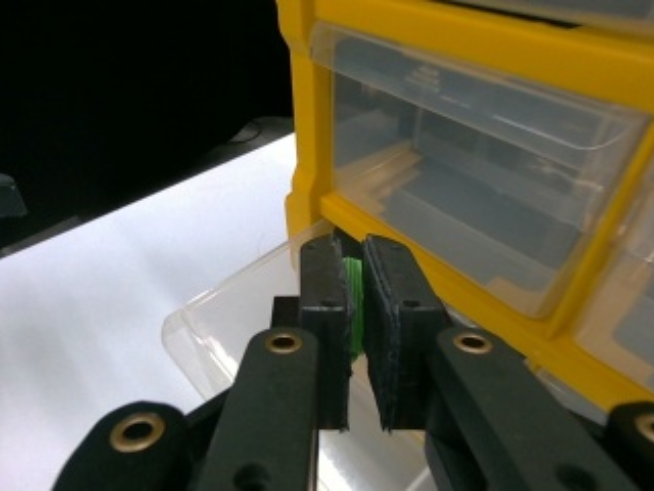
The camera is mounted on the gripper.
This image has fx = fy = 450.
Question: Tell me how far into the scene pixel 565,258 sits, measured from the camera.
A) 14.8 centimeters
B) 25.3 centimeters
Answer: A)

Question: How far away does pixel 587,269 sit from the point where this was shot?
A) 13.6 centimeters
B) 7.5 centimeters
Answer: A)

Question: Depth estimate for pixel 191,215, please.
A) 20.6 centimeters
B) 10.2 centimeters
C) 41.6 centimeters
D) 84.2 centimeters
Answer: C)

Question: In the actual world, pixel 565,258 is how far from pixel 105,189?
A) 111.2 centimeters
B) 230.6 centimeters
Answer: A)

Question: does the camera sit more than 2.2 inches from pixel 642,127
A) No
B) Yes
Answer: B)

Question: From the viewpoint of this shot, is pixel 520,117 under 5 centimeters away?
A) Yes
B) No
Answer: B)

